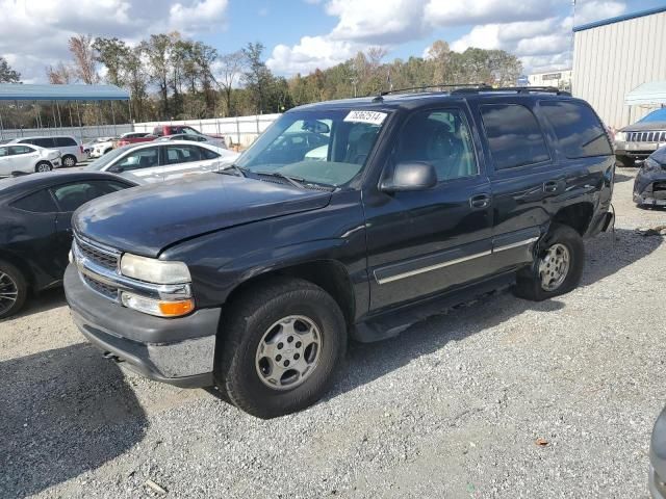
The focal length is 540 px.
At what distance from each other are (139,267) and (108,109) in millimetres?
60414

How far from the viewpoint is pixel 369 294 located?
12.0ft

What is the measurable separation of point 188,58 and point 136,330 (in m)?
65.8

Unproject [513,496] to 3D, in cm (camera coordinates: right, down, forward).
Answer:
(91, 124, 270)

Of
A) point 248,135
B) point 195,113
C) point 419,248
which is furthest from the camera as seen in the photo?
point 195,113

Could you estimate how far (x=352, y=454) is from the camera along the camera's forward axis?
120 inches

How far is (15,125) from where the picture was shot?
47.7m

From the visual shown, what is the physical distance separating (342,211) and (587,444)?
1.98 m

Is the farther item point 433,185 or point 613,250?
point 613,250

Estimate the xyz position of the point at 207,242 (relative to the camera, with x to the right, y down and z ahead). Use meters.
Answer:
(-0.69, -0.04, 2.95)

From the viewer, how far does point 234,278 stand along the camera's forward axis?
3000mm

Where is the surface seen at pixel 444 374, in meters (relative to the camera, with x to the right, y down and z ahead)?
(0.81, 0.91, 3.90)

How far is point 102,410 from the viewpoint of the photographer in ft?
11.6

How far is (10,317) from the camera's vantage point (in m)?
5.46

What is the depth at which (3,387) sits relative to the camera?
395cm

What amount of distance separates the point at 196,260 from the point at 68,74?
7462 cm

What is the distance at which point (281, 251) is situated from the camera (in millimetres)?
3146

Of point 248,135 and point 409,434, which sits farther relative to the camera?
point 248,135

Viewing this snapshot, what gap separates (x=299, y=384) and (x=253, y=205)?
1.17 m

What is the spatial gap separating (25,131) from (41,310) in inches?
1725

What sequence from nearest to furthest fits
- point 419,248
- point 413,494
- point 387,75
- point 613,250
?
point 413,494, point 419,248, point 613,250, point 387,75

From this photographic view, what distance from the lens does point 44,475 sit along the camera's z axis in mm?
2943

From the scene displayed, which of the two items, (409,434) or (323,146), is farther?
(323,146)
